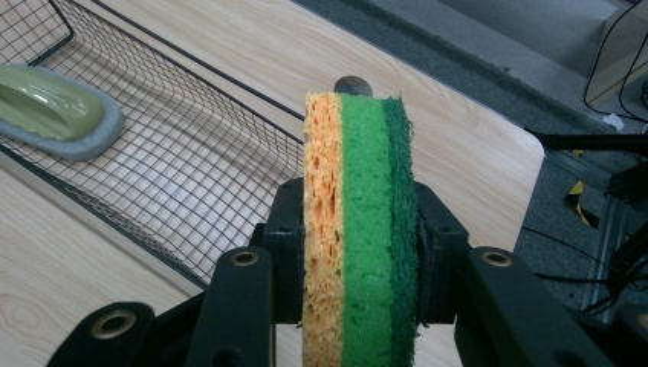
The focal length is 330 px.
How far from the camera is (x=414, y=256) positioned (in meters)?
0.077

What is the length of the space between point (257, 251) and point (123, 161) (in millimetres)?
340

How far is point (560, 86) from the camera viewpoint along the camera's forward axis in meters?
1.301

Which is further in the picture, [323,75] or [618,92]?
[618,92]

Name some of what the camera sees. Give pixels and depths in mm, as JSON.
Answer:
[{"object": "brush", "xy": [54, 110], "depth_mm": 312}, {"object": "sponge", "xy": [359, 230], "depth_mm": 75}]

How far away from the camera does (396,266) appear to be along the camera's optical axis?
0.241ft

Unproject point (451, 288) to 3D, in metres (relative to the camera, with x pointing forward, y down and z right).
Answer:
(0.076, 0.024, 0.029)

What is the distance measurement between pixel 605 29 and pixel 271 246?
1.844 metres

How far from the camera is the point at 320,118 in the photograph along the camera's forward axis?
83mm

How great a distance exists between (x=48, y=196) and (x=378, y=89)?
1.251 feet

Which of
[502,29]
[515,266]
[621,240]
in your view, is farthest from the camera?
[502,29]

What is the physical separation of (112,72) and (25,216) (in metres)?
0.183

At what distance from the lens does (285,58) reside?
0.431 metres

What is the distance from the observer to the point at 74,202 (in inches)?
12.64

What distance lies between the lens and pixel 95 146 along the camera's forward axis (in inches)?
13.12

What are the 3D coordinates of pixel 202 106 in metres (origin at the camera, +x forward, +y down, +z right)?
(0.389, -0.090, -0.142)

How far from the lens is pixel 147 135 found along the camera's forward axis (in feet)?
1.199

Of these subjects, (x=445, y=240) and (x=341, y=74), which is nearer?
(x=445, y=240)
